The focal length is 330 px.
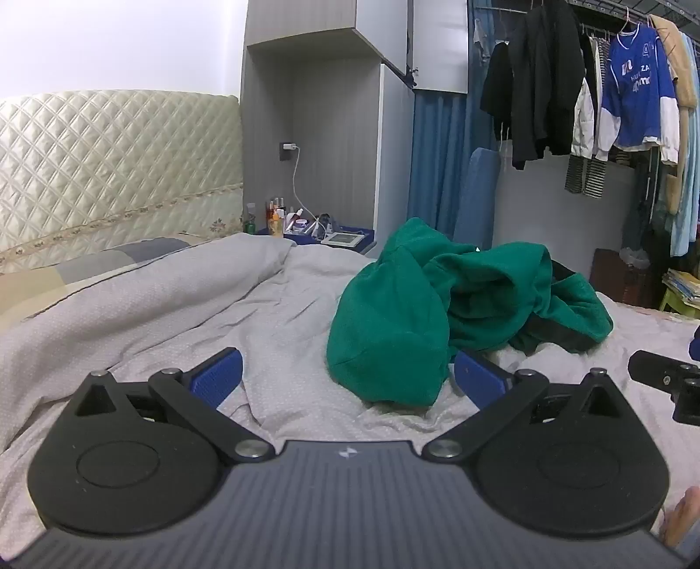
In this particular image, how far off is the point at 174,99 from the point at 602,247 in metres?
2.652

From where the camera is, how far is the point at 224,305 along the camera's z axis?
1.917 feet

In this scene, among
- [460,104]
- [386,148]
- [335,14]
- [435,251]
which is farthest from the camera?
[460,104]

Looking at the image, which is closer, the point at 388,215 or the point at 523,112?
the point at 523,112

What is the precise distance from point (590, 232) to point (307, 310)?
7.420 feet

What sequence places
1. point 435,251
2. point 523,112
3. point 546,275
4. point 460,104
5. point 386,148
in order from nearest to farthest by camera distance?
point 546,275 → point 435,251 → point 523,112 → point 386,148 → point 460,104

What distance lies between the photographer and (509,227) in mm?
2139

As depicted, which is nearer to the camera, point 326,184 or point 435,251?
point 435,251

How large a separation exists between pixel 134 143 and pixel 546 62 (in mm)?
1499

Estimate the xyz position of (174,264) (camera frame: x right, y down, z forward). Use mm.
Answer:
(-332, -20, 559)

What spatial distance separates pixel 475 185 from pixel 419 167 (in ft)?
2.692

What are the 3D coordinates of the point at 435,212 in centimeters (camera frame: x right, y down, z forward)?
(59.2, -43.3, 220.4)

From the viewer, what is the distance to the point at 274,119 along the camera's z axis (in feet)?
4.340

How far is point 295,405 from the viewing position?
369 millimetres

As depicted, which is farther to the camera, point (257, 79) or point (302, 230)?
point (302, 230)

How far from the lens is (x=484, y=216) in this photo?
1500mm

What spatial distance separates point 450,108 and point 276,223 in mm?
1462

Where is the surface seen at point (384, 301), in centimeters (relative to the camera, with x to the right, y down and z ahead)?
(5.2, 4.0, 49.7)

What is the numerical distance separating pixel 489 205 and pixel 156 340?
154.1cm

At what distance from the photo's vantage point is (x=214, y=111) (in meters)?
0.946

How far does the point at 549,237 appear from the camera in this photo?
204.4cm

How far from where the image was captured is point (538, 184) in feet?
6.392

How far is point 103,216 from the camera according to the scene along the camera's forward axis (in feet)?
2.142
